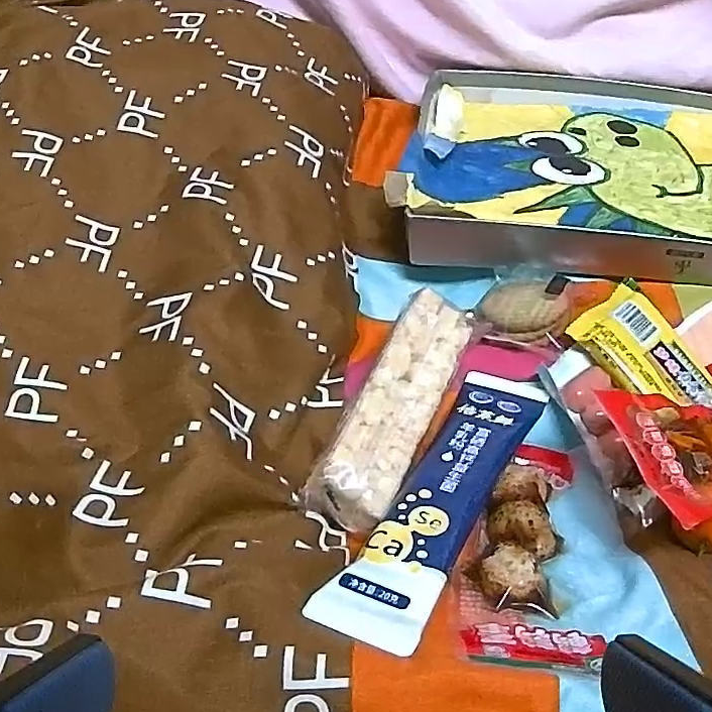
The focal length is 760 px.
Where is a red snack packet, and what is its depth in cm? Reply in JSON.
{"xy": [693, 454], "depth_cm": 32.5}
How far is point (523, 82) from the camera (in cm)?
56.7
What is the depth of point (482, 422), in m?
0.35
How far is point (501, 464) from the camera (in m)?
0.34
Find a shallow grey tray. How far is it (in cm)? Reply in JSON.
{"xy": [441, 236], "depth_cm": 42.7}
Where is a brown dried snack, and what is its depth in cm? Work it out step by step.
Pixel: (519, 522)
Edges: (490, 513), (558, 538)
Apparent size = √((558 - 490)² + (538 - 513)²) = 72 px
Physical size ≈ 3.2 cm
Depth = focal length · physical size / apparent size = 760 · 3.2 / 72 = 33.8 cm
